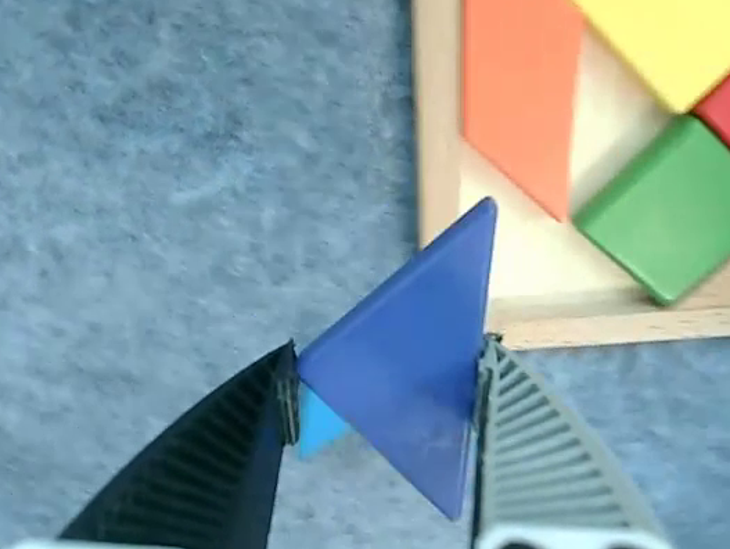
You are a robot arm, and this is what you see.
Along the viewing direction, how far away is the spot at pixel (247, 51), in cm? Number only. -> 14.8
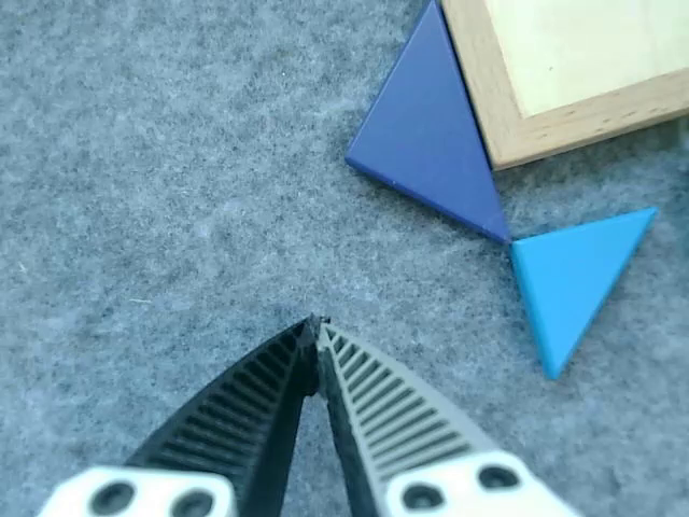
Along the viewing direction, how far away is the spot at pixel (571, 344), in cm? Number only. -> 11.3
